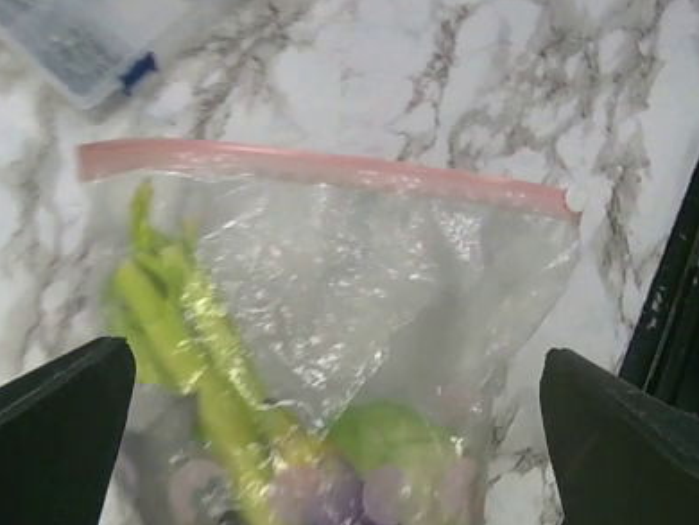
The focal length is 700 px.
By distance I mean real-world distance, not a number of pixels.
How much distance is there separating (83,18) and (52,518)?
393mm

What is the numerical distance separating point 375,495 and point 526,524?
183 mm

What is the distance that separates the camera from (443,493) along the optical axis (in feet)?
1.032

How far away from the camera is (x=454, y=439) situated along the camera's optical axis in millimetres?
331

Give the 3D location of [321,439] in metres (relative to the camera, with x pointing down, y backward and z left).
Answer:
(0.076, -0.301, 0.012)

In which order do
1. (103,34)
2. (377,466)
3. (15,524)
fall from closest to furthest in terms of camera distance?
(15,524) < (377,466) < (103,34)

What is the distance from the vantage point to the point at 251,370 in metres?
0.309

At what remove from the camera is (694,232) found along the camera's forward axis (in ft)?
1.646

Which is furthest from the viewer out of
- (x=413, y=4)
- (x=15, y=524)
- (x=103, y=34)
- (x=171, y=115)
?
(x=413, y=4)

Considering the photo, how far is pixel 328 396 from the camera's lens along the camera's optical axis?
313 millimetres

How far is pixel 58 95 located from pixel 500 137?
0.302m

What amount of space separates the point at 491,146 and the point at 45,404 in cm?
42.7

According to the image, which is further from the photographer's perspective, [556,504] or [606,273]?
[606,273]

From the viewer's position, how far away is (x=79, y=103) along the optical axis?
0.428 meters

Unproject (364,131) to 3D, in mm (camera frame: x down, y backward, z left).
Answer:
(-90, -485, -11)

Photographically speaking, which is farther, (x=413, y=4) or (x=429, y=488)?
(x=413, y=4)

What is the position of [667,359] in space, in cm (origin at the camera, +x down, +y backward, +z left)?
(6.6, -47.1, -21.7)

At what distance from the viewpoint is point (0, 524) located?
9.6 centimetres

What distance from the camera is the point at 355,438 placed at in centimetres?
30.7

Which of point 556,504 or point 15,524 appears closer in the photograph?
point 15,524

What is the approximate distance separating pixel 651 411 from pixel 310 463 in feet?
0.685

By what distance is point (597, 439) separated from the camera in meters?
0.111

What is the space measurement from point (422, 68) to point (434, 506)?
1.031 feet
